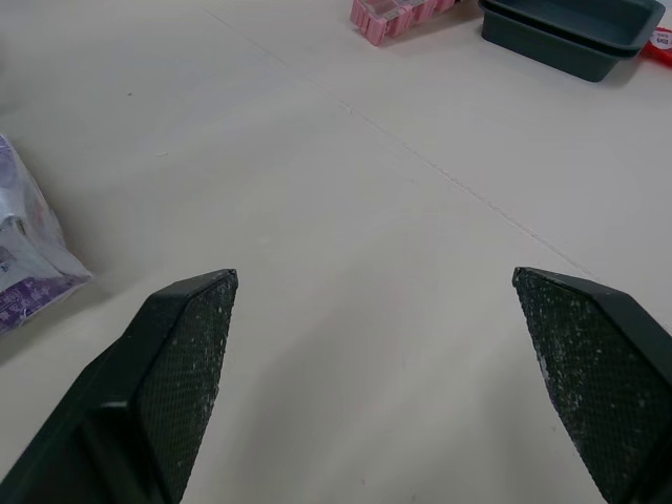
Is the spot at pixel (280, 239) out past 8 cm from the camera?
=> yes
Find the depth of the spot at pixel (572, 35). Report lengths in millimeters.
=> ~275 mm
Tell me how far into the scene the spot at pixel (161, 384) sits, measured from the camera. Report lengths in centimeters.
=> ~6.1 cm
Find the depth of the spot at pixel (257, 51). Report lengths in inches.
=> ~10.8 in
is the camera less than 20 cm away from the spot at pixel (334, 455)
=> yes
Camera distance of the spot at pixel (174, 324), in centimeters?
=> ~6.7 cm
